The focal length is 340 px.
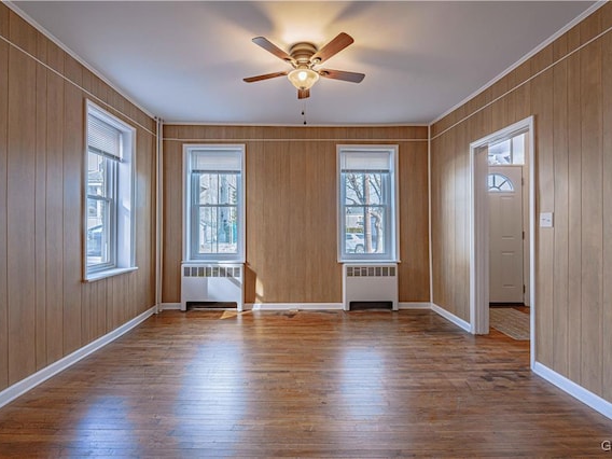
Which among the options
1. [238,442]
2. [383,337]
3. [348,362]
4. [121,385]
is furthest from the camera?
[383,337]

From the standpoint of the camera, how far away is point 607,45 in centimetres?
232

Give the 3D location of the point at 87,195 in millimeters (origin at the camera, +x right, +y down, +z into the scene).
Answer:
(-2108, -328, 3260)

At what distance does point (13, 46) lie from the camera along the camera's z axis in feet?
7.68

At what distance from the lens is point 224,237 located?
5143 mm

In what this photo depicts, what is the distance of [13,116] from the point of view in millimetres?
2328

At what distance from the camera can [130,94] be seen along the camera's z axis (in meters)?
3.92

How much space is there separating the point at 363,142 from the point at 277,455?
429 centimetres

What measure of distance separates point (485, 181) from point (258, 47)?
113 inches

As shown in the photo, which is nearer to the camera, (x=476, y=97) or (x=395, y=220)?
(x=476, y=97)

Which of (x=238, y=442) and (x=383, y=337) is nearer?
(x=238, y=442)

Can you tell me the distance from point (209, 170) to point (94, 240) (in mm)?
2004

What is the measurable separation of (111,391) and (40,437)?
0.57 m

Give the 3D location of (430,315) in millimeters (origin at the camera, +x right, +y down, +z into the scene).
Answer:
(1719, 1186, 4831)

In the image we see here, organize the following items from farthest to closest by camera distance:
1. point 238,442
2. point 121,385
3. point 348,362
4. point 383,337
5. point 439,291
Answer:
point 439,291
point 383,337
point 348,362
point 121,385
point 238,442

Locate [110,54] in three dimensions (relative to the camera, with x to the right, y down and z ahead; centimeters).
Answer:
(-172, -154, 298)

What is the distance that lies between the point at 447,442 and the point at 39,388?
9.37 feet

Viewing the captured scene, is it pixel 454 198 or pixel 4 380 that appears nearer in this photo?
pixel 4 380

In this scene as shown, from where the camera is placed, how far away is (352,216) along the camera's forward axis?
207 inches

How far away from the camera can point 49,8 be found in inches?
92.1

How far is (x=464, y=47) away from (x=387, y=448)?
3.06m

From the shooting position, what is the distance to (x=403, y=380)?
9.06ft

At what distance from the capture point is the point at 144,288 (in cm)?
453
